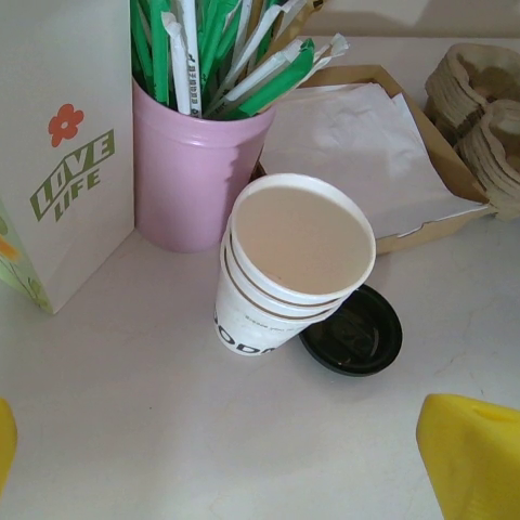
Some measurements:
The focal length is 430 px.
(1) If I tell someone standing where the camera is to look left of the black lid to find the cup, is that correct advice?
[A] no [B] yes
Solution: [B] yes
(2) Would pushing the cup to the left, as seen from the camera, move it toward the black lid?
[A] yes [B] no
Solution: [B] no
(3) If a level laser beam moves upward across the image from its bottom, which of the black lid or the cup does it cross first?
[A] the cup [B] the black lid
Solution: [B] the black lid
